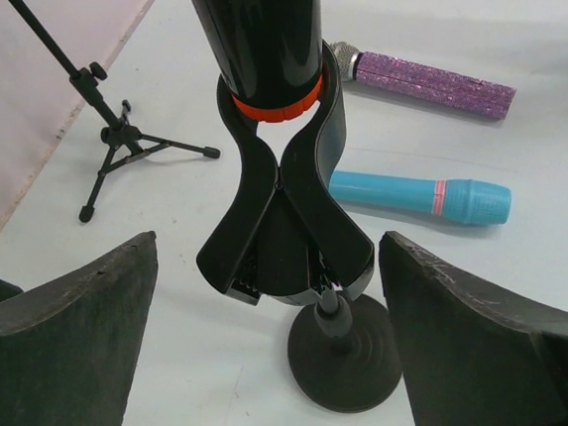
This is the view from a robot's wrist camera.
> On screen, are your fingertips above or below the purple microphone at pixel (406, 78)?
Below.
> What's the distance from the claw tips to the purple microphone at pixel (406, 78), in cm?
43.4cm.
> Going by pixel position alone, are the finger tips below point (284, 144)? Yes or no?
Yes.
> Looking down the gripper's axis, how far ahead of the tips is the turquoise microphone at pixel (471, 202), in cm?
17.3cm.
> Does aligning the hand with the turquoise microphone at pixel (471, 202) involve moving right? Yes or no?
Yes.
